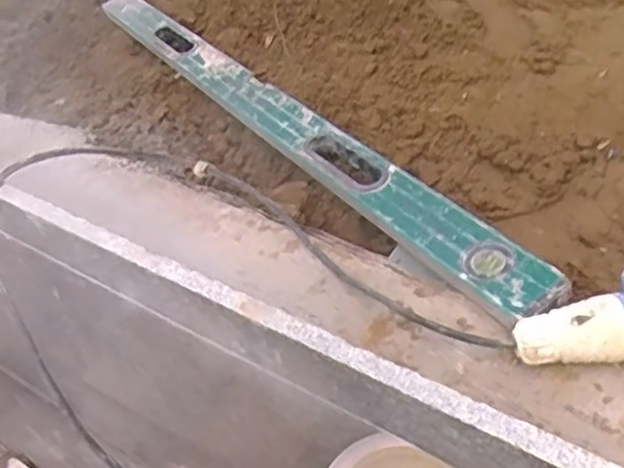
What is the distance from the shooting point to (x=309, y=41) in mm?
1006

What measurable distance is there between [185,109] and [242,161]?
0.127 m

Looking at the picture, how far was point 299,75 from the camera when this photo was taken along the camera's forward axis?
0.959 metres

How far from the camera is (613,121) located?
906mm

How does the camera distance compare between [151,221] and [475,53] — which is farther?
[475,53]

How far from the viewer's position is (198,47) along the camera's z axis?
3.305 feet

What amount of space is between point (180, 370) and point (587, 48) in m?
0.757

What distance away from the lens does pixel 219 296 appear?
47.4 centimetres

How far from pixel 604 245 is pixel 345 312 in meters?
0.395

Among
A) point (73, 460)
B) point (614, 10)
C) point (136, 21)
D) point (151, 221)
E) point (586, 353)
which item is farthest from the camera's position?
point (73, 460)

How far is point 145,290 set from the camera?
533 millimetres

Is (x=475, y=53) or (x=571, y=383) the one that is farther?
(x=475, y=53)

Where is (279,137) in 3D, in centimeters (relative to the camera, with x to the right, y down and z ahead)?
(-3.8, -11.3, 79.4)

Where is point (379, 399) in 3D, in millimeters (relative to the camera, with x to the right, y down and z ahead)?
(42, 103, 425)

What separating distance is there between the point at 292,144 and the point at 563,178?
1.151 ft

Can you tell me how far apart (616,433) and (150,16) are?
96.7 cm

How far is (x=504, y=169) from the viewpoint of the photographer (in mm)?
847

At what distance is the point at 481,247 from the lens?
0.598 m

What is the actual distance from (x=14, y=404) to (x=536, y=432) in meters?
1.386

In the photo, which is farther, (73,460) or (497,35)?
(73,460)

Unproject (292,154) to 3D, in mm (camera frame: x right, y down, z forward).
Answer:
(-23, -91, 776)

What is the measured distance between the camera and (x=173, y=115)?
89.4 cm

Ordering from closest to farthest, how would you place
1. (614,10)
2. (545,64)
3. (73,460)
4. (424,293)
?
1. (424,293)
2. (545,64)
3. (614,10)
4. (73,460)
